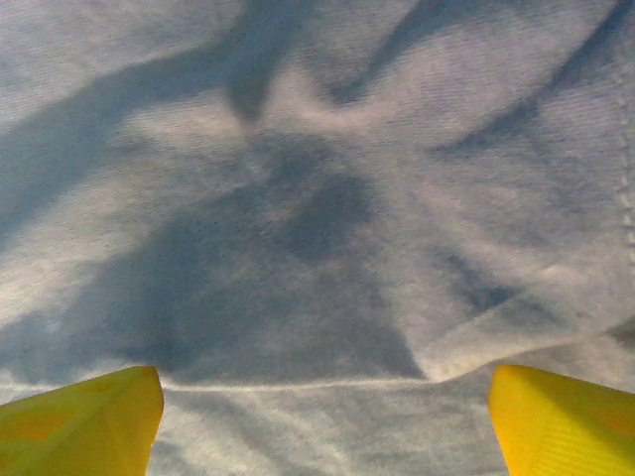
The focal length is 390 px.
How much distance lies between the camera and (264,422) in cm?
11.6

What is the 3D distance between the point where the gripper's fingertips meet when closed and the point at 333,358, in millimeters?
14

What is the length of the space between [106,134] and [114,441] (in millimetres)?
73

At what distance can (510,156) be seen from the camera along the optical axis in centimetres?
8.7

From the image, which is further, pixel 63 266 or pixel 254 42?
pixel 63 266

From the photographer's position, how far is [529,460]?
78mm

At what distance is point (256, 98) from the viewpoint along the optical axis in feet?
0.30

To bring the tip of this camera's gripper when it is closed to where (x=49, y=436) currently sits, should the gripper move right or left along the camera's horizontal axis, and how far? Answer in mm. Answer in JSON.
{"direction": "left", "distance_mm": 45}

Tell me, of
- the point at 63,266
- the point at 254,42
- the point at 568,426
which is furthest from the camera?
the point at 63,266

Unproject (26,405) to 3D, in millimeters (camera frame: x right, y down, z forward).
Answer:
(-55, 31, 72)

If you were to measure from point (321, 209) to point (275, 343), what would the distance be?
0.132ft

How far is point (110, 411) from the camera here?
0.07 meters

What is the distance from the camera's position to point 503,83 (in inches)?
3.29

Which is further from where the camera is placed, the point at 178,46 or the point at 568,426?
the point at 178,46

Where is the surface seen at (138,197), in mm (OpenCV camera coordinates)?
(-48, -12, 103)

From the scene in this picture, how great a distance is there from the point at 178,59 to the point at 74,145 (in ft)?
0.12

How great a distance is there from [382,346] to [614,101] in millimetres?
77

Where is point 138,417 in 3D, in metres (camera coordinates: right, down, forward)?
(-0.039, 0.038, 0.084)

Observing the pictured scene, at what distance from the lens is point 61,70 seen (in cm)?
9.7

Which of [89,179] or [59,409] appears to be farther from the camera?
[89,179]

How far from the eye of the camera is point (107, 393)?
7.7cm

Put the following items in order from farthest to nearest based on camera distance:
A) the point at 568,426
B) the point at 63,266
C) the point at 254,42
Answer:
the point at 63,266, the point at 254,42, the point at 568,426

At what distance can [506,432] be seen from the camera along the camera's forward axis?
0.09m

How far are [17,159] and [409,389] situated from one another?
125mm

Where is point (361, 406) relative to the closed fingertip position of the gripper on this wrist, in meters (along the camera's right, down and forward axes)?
(0.011, 0.012, 0.016)

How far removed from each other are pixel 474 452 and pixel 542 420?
0.04 m

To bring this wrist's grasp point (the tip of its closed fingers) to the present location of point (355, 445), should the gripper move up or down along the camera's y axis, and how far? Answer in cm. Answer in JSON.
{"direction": "down", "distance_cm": 2.5}
